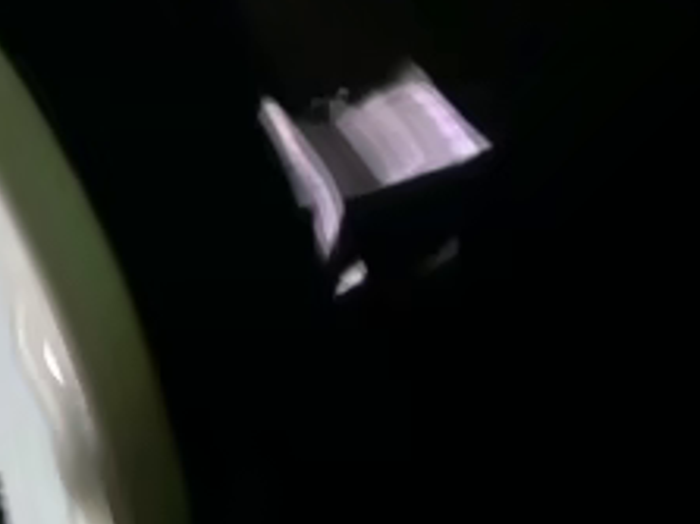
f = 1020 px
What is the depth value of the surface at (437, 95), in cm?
8.1 cm.
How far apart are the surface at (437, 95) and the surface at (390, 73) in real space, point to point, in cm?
0.4 cm.
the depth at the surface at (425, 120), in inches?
3.2 in.
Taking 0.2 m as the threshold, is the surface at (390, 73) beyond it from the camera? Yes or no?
No.
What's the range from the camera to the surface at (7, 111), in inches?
3.5 in.
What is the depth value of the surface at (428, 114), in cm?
8.2 cm.
